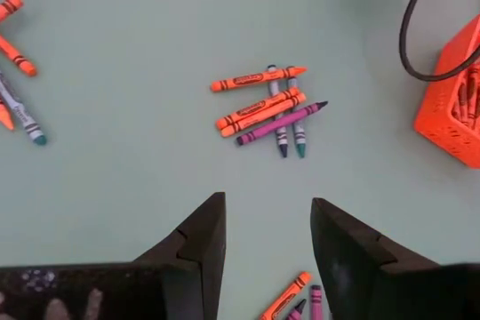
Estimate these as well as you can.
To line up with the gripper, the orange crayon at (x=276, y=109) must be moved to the left in this image.
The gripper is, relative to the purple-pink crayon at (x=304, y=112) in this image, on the left.
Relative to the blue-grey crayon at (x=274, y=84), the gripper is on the left.
